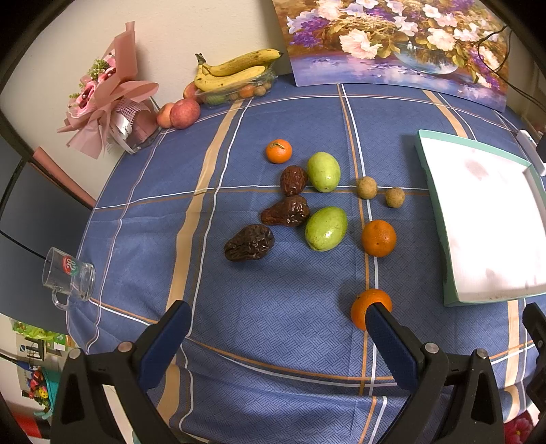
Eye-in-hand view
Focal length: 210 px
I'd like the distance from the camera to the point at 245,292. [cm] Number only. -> 21.8
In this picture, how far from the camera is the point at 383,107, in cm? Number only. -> 28.1
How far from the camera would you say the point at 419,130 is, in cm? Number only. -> 20.9
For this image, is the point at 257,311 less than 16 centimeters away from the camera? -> no
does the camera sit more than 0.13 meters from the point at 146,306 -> yes
